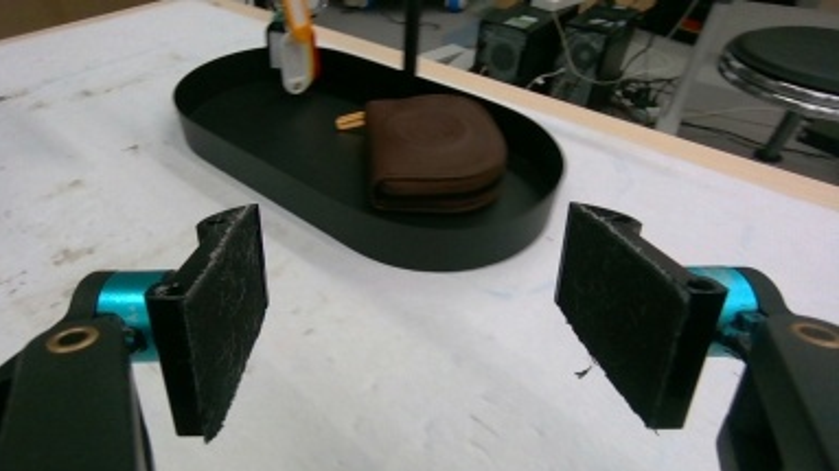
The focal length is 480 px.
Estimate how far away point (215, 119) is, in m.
0.375
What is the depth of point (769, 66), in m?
0.773
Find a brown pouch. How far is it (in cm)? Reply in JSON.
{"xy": [437, 147], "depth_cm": 29.0}
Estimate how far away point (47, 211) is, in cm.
29.3
